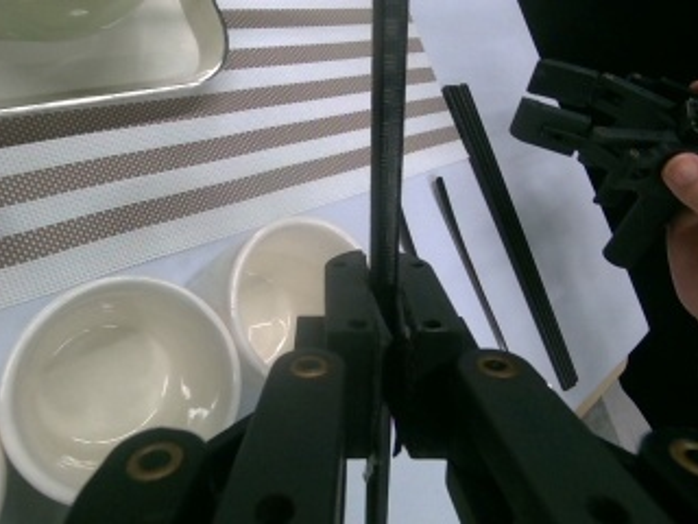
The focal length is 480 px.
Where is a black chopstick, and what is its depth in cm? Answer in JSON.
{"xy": [456, 92], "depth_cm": 34.3}
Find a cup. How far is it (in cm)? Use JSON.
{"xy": [123, 367], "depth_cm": 18.5}
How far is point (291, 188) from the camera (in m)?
0.253
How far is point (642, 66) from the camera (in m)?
0.449
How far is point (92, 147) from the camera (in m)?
0.201
